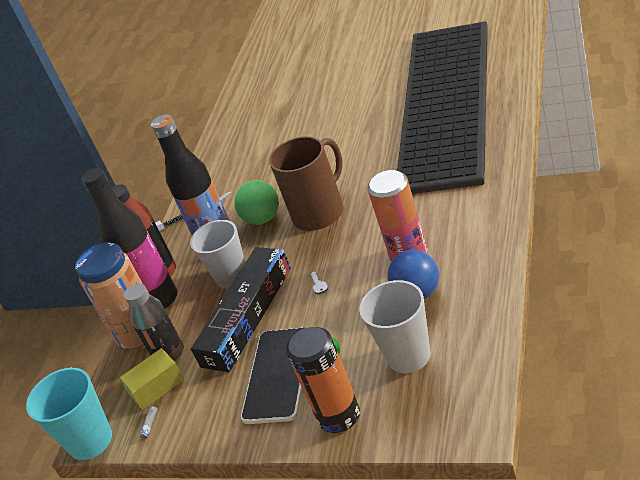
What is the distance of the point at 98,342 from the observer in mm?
2788

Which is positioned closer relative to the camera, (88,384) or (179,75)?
(88,384)

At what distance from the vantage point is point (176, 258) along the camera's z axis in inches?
60.38

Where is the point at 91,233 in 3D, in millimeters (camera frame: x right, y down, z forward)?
(-606, -17, 2701)

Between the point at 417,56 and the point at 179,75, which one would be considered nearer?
the point at 417,56

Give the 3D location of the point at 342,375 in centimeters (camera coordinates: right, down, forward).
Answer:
(2.5, 15.4, 115.5)

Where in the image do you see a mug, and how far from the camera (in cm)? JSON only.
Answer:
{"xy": [309, 182], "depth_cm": 143.6}

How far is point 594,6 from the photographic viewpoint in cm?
335.1

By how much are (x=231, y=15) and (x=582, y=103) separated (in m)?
1.841

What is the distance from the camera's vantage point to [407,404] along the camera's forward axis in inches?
47.29

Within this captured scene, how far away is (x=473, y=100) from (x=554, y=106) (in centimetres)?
110.4

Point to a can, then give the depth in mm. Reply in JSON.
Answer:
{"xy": [323, 379], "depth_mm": 1135}

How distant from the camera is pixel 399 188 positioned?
4.241 ft

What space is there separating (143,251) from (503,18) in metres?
0.794

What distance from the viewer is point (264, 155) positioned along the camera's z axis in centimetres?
167.3

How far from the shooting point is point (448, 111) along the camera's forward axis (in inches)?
62.64

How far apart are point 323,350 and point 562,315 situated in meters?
1.399

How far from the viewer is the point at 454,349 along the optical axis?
49.00 inches

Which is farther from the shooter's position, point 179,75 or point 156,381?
point 179,75
